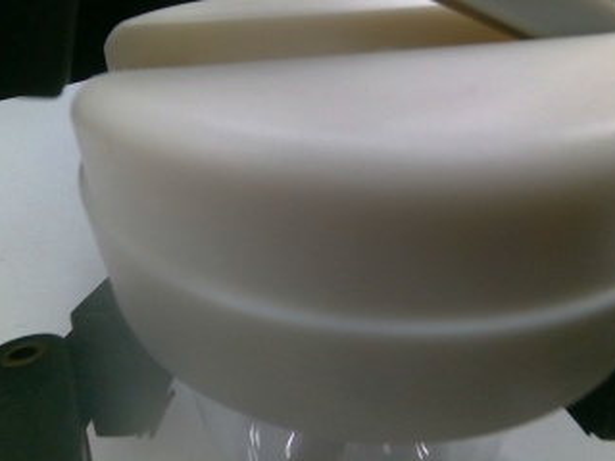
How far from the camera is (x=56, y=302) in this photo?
6.79 inches

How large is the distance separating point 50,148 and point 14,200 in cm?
6.6

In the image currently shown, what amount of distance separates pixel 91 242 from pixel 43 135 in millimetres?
153

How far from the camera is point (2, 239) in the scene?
0.205m

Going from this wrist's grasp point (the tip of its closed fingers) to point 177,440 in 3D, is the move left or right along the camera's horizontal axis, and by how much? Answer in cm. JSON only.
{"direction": "left", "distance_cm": 4.9}

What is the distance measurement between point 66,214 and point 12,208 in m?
0.032

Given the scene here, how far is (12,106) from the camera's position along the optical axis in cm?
35.3

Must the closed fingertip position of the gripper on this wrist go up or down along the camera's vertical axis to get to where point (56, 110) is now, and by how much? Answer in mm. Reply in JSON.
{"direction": "up", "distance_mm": 106}

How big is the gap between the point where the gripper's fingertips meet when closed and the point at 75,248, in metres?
0.149

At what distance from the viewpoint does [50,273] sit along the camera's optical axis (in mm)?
186

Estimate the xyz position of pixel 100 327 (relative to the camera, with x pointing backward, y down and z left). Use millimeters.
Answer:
(-67, 16, 33)

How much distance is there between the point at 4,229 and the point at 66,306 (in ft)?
0.250

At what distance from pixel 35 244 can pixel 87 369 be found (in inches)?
6.53

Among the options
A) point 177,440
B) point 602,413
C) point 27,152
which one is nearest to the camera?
point 602,413

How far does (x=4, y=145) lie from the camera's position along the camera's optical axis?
29.1 centimetres

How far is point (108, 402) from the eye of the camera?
0.228 ft

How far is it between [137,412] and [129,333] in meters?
0.015

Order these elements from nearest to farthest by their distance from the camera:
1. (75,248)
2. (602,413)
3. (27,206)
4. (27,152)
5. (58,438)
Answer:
(58,438)
(602,413)
(75,248)
(27,206)
(27,152)

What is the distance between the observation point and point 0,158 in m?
0.275

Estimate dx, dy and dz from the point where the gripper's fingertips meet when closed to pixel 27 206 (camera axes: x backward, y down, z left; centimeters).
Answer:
(-11.7, -2.0, 16.3)

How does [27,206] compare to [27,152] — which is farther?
[27,152]

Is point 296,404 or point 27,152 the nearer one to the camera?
point 296,404

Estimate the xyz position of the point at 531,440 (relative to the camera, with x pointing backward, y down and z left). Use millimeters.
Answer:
(-127, 65, -69)

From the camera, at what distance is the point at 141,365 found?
6.9cm

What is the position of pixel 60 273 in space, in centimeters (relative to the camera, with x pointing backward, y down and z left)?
(-18.6, 1.9, 11.0)

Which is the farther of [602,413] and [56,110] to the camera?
[56,110]

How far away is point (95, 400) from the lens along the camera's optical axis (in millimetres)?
69
